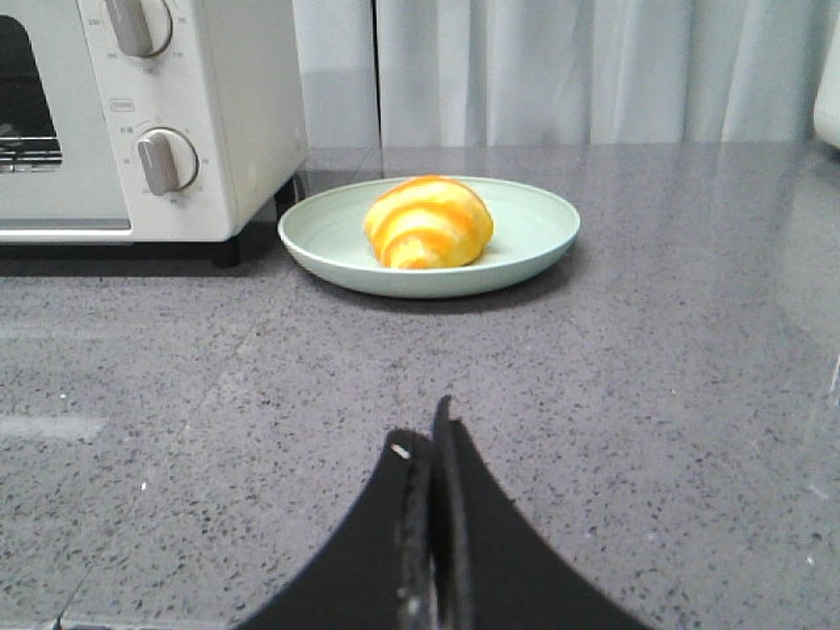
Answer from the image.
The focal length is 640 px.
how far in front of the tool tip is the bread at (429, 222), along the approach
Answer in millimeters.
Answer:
277
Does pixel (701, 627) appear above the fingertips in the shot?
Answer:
no
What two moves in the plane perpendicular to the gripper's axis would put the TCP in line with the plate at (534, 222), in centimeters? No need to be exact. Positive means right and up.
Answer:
(8, -4)
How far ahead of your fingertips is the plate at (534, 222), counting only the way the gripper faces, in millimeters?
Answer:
350
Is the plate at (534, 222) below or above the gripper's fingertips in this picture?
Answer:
above
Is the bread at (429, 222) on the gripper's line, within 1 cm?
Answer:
no
